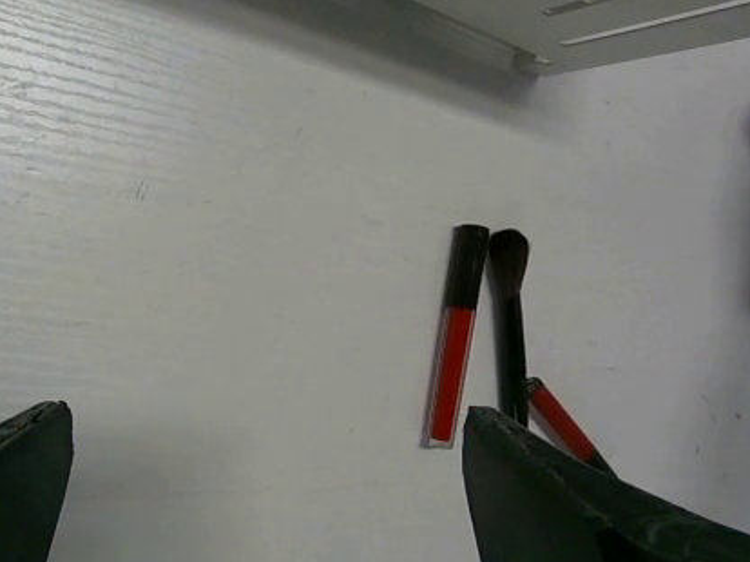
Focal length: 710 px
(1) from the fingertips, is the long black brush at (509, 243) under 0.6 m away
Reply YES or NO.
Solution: YES
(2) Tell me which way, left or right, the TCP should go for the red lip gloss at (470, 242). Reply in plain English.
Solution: Going by the photo, right.
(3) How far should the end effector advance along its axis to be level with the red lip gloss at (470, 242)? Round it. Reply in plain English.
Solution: 0.16 m in the pointing direction.
